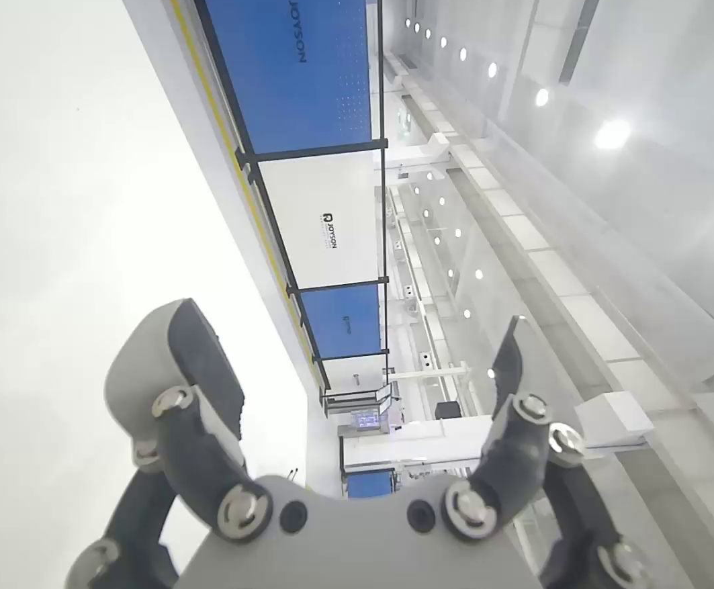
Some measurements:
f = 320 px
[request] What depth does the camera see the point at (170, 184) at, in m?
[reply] ~0.363 meters
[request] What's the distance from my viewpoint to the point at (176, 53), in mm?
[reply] ~1529 millimeters
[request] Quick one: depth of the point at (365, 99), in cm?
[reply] ~189.0 centimeters
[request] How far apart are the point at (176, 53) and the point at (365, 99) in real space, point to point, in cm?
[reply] ~103.2 centimeters
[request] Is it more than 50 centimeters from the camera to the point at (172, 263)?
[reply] no
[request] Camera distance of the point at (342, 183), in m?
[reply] ~2.136 meters
